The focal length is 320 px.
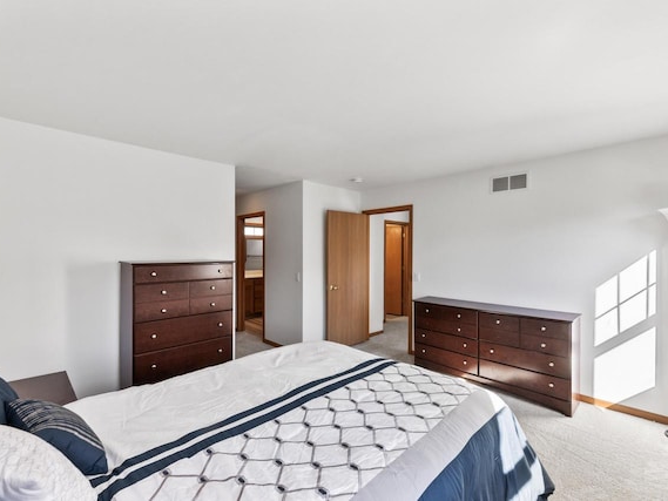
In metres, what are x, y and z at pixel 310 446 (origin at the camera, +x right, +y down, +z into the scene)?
(-0.10, 0.81, 1.33)

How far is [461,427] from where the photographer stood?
1.53 meters

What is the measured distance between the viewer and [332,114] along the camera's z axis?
241 cm

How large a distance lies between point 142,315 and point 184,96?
180cm

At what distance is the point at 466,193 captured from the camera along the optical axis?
4.09 m

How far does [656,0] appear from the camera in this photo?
4.41 ft

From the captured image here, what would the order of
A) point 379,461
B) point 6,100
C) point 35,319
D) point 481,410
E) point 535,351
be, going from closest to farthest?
point 379,461, point 481,410, point 6,100, point 35,319, point 535,351

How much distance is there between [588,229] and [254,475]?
3623 millimetres

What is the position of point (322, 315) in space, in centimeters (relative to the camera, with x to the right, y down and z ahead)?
(-18, 96, 484)

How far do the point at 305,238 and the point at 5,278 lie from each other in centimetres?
306

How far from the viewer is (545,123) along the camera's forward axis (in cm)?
257

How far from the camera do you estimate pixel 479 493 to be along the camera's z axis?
54.6 inches

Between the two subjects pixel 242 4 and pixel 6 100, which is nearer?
pixel 242 4

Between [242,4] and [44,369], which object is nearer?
[242,4]

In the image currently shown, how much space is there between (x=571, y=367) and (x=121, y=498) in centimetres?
340

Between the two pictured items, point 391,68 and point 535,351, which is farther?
point 535,351

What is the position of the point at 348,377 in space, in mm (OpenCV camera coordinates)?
(86, 794, 2033)

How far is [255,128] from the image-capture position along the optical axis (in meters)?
2.69

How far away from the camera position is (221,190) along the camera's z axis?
374 centimetres

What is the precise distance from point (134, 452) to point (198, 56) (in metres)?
1.87

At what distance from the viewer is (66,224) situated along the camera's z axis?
108 inches

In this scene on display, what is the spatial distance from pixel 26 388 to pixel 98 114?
6.66 feet

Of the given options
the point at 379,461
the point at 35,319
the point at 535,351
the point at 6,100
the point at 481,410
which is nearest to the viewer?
the point at 379,461
